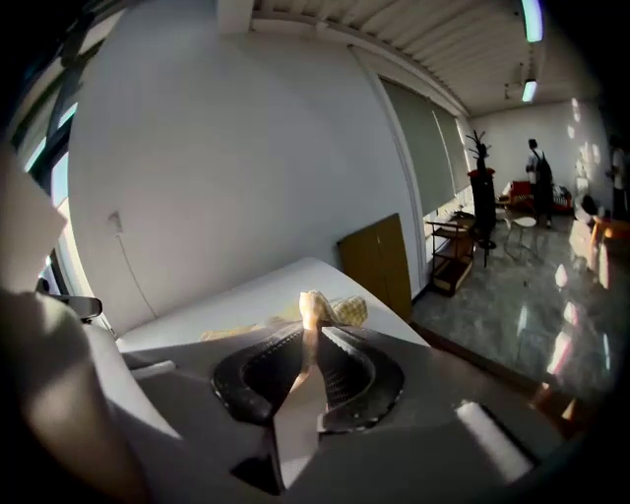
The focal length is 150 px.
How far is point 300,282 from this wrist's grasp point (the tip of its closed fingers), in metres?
0.33

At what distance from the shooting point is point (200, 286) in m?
0.59

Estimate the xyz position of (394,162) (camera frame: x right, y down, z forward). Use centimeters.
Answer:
(63.1, -67.3, 98.9)

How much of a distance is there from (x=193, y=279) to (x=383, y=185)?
1276 mm

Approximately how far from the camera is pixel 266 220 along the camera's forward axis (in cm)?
68.5

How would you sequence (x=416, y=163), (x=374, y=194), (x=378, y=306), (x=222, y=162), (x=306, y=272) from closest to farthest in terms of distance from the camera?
(x=378, y=306)
(x=306, y=272)
(x=222, y=162)
(x=374, y=194)
(x=416, y=163)

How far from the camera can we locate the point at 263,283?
1.688 feet

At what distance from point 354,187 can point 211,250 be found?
861 mm

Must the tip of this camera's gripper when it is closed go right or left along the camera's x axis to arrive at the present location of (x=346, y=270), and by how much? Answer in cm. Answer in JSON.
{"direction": "right", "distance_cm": 20.4}

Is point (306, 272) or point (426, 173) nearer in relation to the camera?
point (306, 272)

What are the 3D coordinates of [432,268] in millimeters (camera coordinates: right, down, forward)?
(1311, 218, 1379)

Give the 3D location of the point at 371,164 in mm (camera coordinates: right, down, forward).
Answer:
(393, -571, 897)

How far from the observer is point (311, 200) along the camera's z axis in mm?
764

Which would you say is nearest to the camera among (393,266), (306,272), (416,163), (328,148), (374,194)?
(306,272)

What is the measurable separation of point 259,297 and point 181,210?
0.55m

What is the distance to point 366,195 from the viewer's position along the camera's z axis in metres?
0.91

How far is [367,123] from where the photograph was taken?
2.787ft

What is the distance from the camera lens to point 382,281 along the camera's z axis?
1.01m

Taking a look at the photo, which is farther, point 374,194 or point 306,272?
point 374,194

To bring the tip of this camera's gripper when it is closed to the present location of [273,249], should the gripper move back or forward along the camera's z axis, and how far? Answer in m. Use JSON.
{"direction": "forward", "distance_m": 0.609}

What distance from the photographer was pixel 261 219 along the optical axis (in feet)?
2.22

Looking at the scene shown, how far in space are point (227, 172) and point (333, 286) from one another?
0.67 meters

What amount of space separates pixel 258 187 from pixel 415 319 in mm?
1622

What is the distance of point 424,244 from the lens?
1.23 metres

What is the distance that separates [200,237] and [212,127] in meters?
0.54

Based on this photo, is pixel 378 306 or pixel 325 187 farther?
pixel 325 187

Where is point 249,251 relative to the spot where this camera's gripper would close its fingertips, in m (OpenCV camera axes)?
(-0.298, -0.039, 0.565)
